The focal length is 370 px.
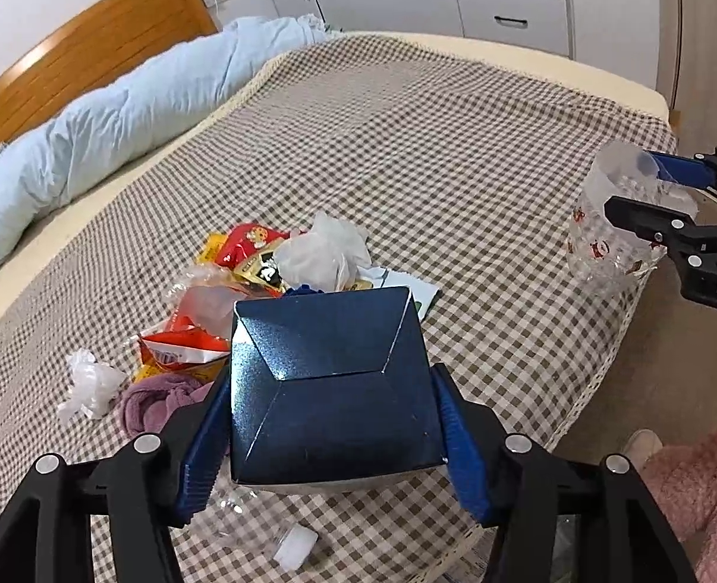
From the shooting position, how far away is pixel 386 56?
0.679 meters

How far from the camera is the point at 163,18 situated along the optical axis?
1.261 meters

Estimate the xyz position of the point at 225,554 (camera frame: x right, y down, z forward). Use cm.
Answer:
(-9.4, 19.6, 20.6)

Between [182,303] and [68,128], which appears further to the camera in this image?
[68,128]

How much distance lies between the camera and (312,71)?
728 mm

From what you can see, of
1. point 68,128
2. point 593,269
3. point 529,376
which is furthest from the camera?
point 68,128

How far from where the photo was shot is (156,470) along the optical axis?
0.214ft

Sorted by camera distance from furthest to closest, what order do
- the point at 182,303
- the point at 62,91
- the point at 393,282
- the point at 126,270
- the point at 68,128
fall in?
1. the point at 62,91
2. the point at 68,128
3. the point at 126,270
4. the point at 393,282
5. the point at 182,303

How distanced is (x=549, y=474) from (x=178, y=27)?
6.899 feet

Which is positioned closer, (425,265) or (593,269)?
(593,269)

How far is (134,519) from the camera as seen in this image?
4.9cm

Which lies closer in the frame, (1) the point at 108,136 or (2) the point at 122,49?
(1) the point at 108,136

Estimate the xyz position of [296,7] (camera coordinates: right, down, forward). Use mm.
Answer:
(-312, -1568, 1558)

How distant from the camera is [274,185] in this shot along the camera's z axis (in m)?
0.469

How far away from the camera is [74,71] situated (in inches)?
43.57

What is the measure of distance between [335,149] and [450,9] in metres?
1.075

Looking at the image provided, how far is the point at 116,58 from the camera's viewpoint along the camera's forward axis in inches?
48.03

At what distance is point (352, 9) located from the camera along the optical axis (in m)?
1.344

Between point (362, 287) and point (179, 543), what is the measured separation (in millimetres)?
278

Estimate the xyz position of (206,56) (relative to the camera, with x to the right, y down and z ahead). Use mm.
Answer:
(-372, -591, 726)

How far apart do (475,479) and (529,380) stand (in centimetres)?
19.9

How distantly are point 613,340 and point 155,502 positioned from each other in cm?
34.1

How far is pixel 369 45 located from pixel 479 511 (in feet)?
2.824
